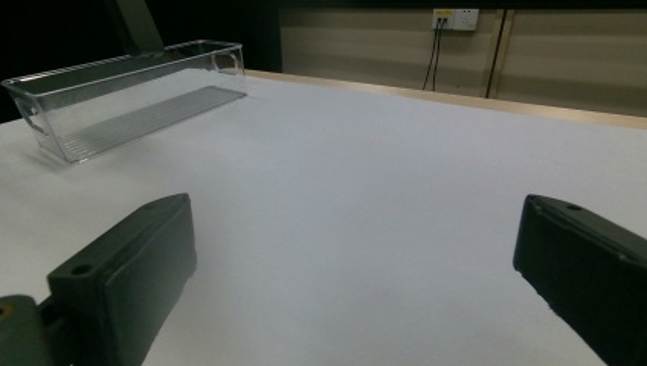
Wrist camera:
(1) Report the depth value at the spot at <138, 93>.
Solution: ~368 mm
(2) Please compute the straight-line distance between the spot at <154, 156> and the spot at <138, 93>.
Solution: ~81 mm
(3) Judge whether the spot at <67, 70> lies more than 300 mm away from the camera. Yes or no?
Solution: yes
(4) Okay, the spot at <521, 160> versus the spot at <154, 156>: which one's closer to the camera?
Solution: the spot at <521, 160>
(5) Which lies at the greater depth: the spot at <61, 188> or the spot at <487, 287>?
Solution: the spot at <61, 188>
(6) I need to know: is the spot at <122, 63> over 300 mm from the camera? Yes or no?
Solution: yes
